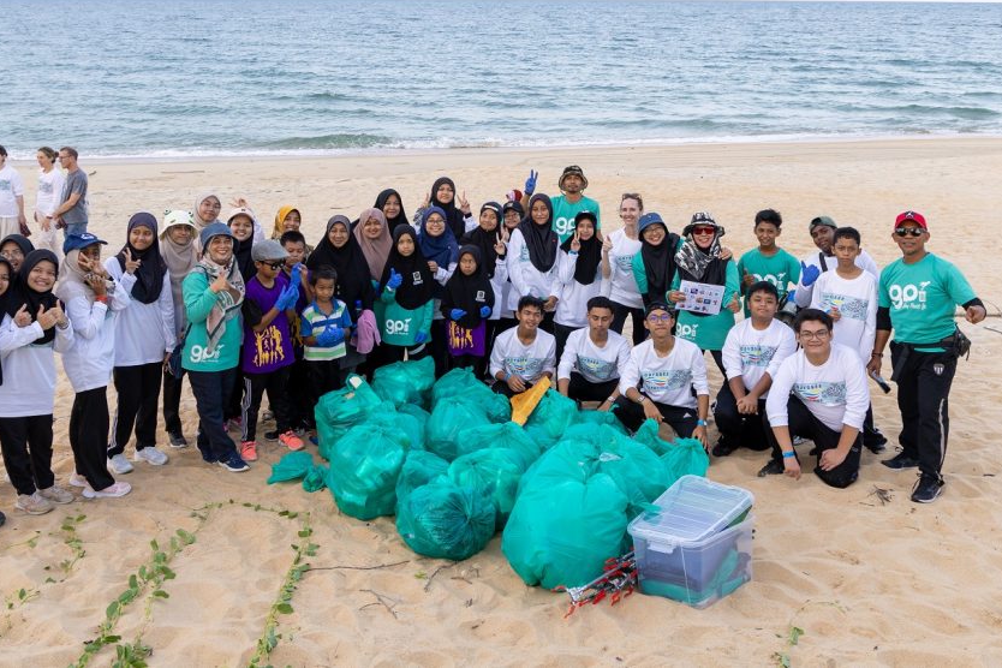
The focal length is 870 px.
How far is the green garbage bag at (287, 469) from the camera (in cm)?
541.4
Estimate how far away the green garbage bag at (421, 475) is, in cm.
473.8
